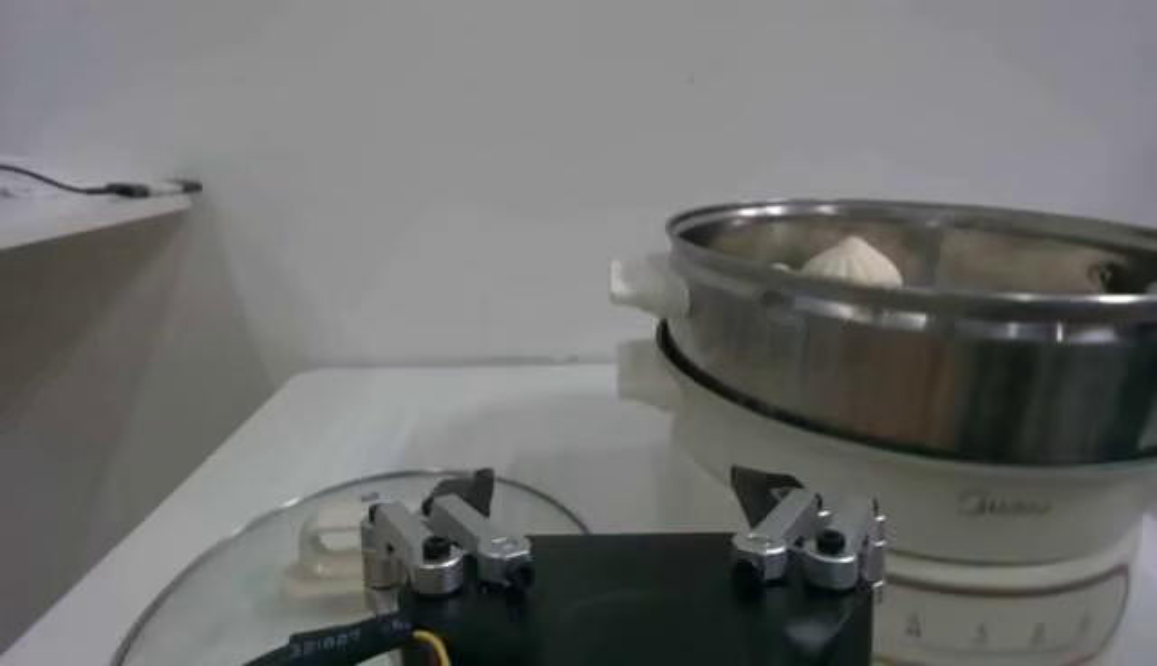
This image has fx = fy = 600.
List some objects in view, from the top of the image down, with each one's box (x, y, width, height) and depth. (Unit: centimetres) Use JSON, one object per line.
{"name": "black cable", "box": [0, 163, 202, 36], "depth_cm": 58.0}
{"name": "white shelf", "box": [0, 195, 190, 55], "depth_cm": 46.8}
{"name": "stainless steel steamer pot", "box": [611, 199, 546, 266], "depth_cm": 23.3}
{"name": "white electric cooker", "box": [618, 340, 535, 326], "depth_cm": 27.2}
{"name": "glass pot lid", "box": [112, 471, 476, 195], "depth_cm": 35.8}

